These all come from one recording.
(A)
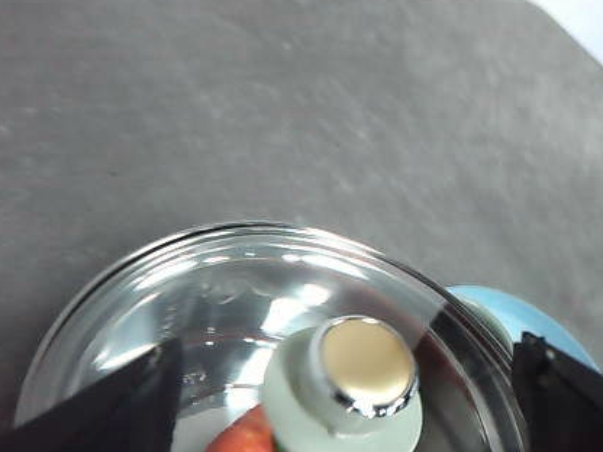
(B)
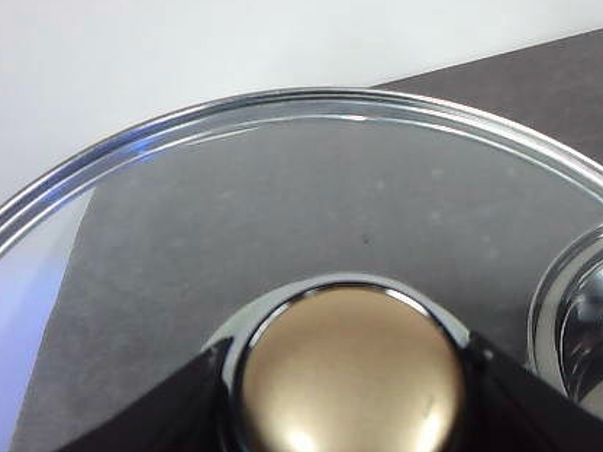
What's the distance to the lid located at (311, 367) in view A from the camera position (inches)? 9.7 in.
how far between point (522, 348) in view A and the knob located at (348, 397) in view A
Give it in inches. 4.9 in.
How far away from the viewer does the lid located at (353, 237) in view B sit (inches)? 25.5 in.
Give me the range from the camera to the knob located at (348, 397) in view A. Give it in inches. 9.5 in.
